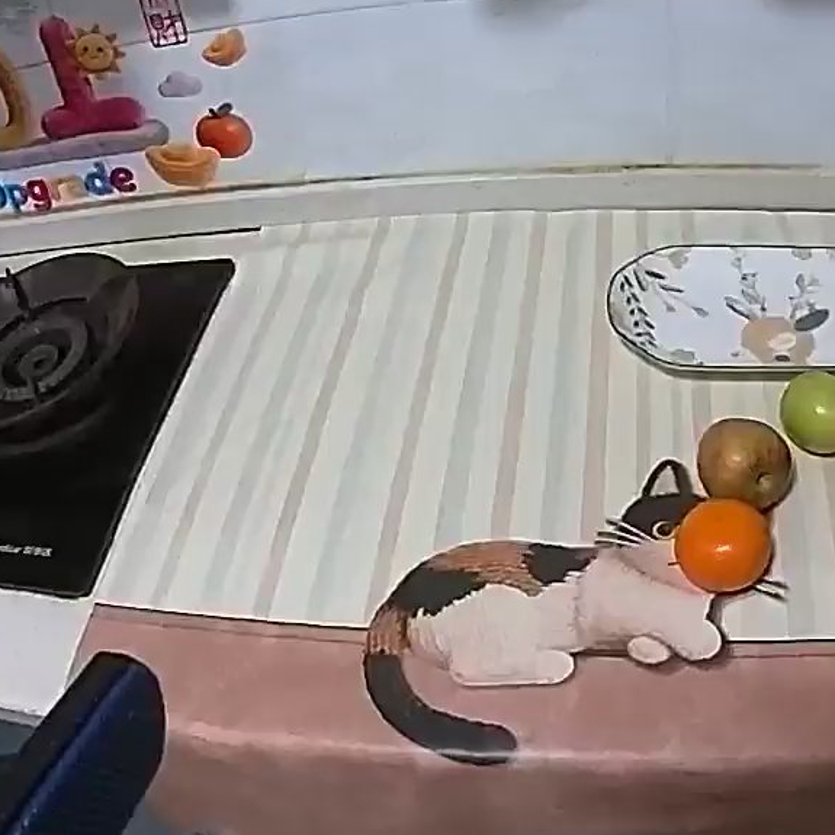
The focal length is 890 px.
- Where would you grab the oval patterned plate seen at (690, 307), its right or left side, to pull it out toward the nearest side edge of the image?
A: left B: right
- B
- Which would use up less space in a suitcase: the oval patterned plate seen at (690, 307) or the small orange seen at (722, 542)?
A: the small orange B: the oval patterned plate
- A
- Which of the small orange seen at (722, 542) or the oval patterned plate seen at (690, 307) would leave less free room in a box after being packed?
A: the small orange B: the oval patterned plate
- B
- If the wrist turned the camera toward the oval patterned plate seen at (690, 307), would it be turning right or left?
A: left B: right
- B
